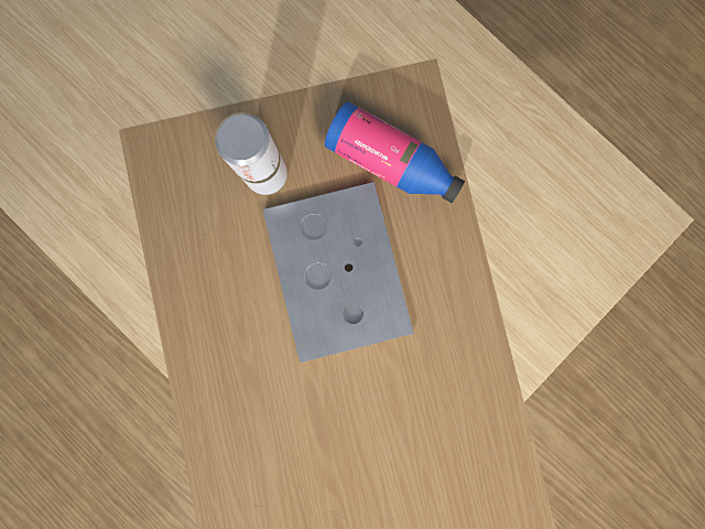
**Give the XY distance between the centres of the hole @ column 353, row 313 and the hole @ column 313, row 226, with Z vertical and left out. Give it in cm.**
~11.5 cm

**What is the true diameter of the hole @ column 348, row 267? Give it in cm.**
~1.0 cm

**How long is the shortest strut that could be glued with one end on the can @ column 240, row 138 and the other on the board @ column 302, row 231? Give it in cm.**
~1.8 cm

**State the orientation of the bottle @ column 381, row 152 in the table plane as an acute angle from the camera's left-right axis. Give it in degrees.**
~30°

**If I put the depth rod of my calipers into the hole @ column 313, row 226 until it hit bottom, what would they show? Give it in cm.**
~0.3 cm

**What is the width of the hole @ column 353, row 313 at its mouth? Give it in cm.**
~2.4 cm

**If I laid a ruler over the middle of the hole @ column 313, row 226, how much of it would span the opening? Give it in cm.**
~3.2 cm

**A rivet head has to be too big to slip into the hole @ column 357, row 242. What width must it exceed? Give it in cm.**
~1.0 cm

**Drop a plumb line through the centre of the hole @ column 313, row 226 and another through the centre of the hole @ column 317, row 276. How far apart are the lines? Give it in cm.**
~6.0 cm

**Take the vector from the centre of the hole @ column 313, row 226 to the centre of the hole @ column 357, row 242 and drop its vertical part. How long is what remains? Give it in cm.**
~5.7 cm

